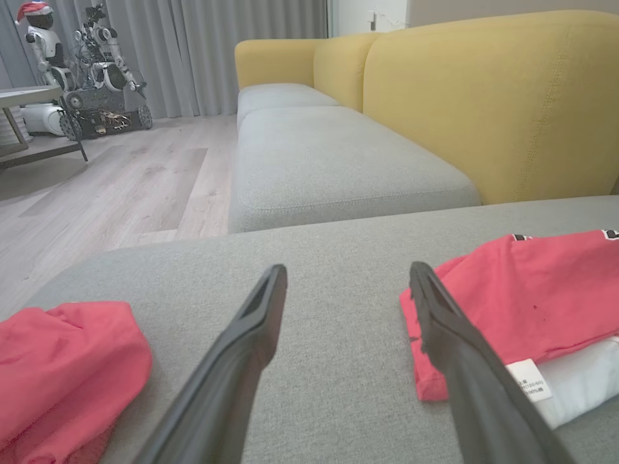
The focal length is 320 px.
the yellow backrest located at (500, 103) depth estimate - 2 ft
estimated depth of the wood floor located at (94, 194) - 5 ft
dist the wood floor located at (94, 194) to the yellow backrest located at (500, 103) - 6 ft
